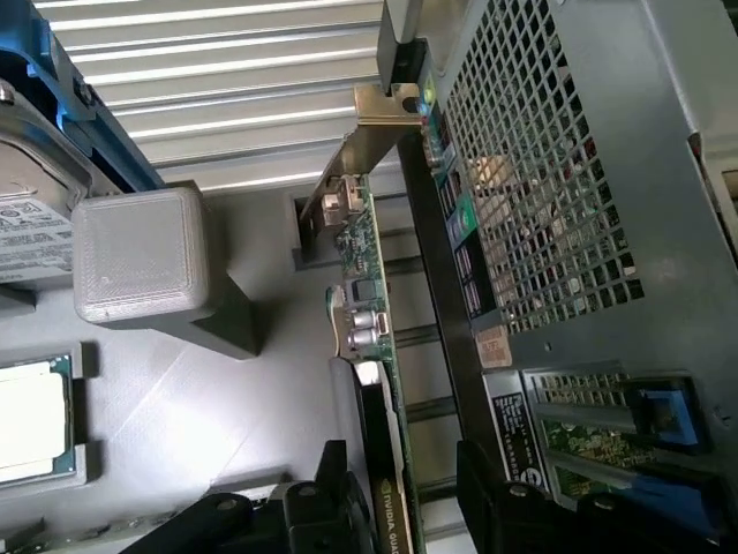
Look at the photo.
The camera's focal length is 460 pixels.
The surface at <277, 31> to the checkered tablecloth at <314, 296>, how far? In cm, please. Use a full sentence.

I can't tell, because I don't see any checkered tablecloth.

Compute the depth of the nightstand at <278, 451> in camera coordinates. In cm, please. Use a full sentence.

This image doesn't seem to have a nightstand in it.

Measure the surface at <246, 343> to the processor chip at <28, 423>, straight line. In cm, please. Use a full sentence.

In the real scene, the surface at <246, 343> and the processor chip at <28, 423> are separated by 10.5 cm, point to point.

Which is the more distant of the grey holder at <141, 256> and the surface at <505, 328>? Use a full sentence.

Given the grey holder at <141, 256> and the surface at <505, 328>, the farther one from the lens is the surface at <505, 328>.

